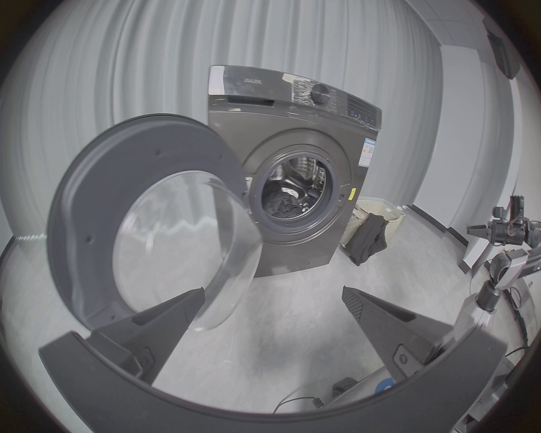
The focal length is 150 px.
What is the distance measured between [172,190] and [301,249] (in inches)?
23.51

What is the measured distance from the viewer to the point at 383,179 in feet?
4.343

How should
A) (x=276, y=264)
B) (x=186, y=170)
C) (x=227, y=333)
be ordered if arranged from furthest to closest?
(x=276, y=264) → (x=227, y=333) → (x=186, y=170)

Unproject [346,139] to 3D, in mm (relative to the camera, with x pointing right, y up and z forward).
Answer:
(254, 258, 424)

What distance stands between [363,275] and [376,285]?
0.321 ft

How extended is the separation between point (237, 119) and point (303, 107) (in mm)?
179

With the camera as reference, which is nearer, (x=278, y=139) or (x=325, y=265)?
(x=278, y=139)

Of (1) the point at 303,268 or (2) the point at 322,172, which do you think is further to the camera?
(1) the point at 303,268

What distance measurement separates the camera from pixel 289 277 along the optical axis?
2.465 ft

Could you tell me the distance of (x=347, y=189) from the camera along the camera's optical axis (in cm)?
54.8

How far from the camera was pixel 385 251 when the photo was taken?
97.8cm

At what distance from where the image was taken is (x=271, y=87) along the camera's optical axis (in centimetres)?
29.4

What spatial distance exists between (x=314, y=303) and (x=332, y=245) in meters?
0.309

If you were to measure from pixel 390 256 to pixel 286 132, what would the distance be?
1.190m

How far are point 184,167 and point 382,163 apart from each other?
5.496 ft

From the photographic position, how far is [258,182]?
1.473 ft

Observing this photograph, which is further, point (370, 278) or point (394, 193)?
point (394, 193)

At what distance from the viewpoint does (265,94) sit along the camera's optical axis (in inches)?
11.75

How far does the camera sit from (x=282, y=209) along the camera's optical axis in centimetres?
68.2

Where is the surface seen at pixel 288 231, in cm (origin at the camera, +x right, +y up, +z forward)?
(7.3, -6.0, 59.9)

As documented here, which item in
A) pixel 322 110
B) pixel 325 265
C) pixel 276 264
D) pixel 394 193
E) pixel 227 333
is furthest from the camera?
pixel 394 193

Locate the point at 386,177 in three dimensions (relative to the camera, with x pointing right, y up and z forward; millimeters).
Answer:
(1271, 432, 1319)

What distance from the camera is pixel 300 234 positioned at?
0.626m
